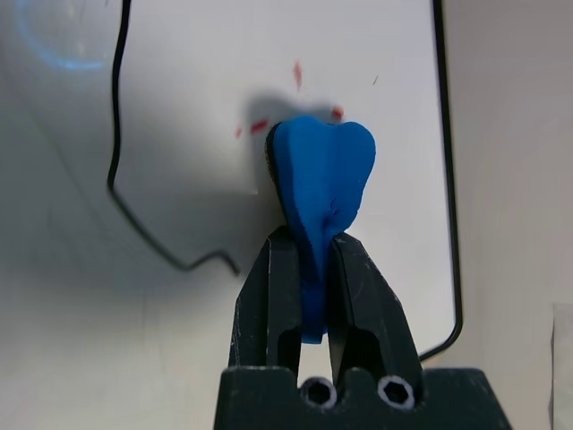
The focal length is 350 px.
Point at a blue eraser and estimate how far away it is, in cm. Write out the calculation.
Pixel: (323, 161)
Edge pixels: (323, 122), (323, 334)
Size in the image = 334 - 122 = 212 px
Actual size: about 6.6 cm
Depth = focal length * actual size / size in the image = 350 * 6.6 / 212 = 10.9 cm
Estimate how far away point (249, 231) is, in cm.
13.4
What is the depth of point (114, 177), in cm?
11.4
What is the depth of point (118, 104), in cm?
10.9
